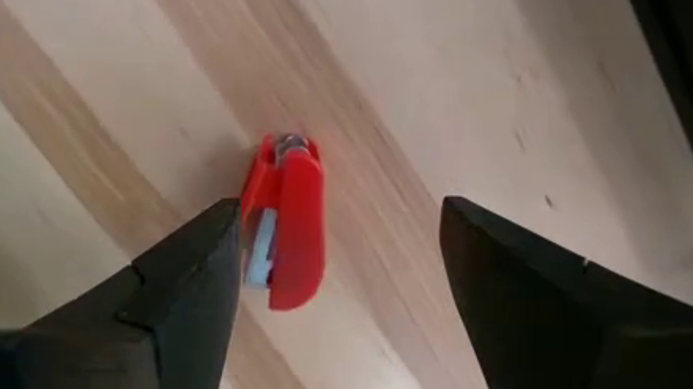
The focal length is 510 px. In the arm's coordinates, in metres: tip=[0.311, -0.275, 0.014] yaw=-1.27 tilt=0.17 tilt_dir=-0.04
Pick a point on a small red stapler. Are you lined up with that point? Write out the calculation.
Small red stapler: pixel (285, 224)
Where the gripper would land: (337, 189)
Error right in the image ~ -0.013 m
Error up in the image ~ -0.002 m
Image right, in the arm's axes = (cos(yaw), sin(yaw)) = (cos(-1.27), sin(-1.27)) = (0.296, -0.955)
Image up, in the arm's axes = (-sin(yaw), cos(yaw)) = (0.955, 0.296)
Move = error right * image right + error up * image up = -0.013 * (0.296, -0.955) + (-0.002) * (0.955, 0.296) = (-0.006, 0.012) m
Goal = tip + move = (0.311, -0.275) + (-0.006, 0.012) = (0.305, -0.263) m
Length of the move = sqrt((-0.006)**2 + 0.012**2) = 0.013 m
Lined up (within 0.02 m)? 0.013 < 0.02, so yes
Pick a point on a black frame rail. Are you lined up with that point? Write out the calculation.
Black frame rail: pixel (685, 35)
Where the gripper would land: (337, 189)
Error right in the image ~ 0.078 m
Error up in the image ~ 0.039 m
Image right, in the arm's axes = (cos(yaw), sin(yaw)) = (cos(-1.27), sin(-1.27)) = (0.296, -0.955)
Image up, in the arm's axes = (-sin(yaw), cos(yaw)) = (0.955, 0.296)
Move = error right * image right + error up * image up = 0.078 * (0.296, -0.955) + 0.039 * (0.955, 0.296) = (0.060, -0.063) m
Goal = tip + move = (0.311, -0.275) + (0.060, -0.063) = (0.371, -0.338) m
Length of the move = sqrt(0.060**2 + (-0.063)**2) = 0.087 m
Lined up (within 0.02 m)? 0.087 >= 0.02, so no
